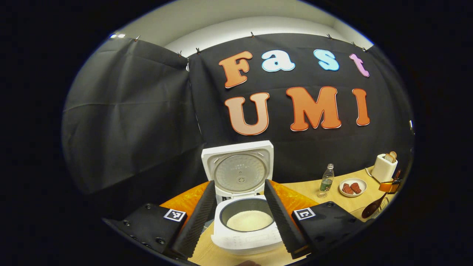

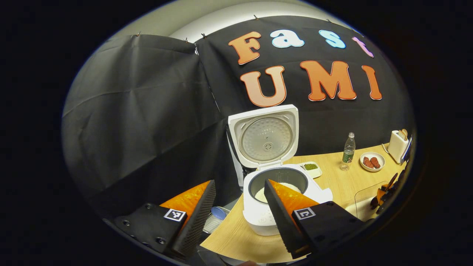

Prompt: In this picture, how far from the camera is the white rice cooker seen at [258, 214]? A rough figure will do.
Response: 0.25 metres.

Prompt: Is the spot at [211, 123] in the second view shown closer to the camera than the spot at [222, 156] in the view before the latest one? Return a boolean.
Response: False

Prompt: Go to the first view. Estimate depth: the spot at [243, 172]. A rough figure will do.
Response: 0.40 metres.

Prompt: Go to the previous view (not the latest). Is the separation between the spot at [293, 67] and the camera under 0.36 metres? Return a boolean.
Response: False

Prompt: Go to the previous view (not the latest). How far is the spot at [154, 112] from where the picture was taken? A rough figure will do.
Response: 0.58 metres.

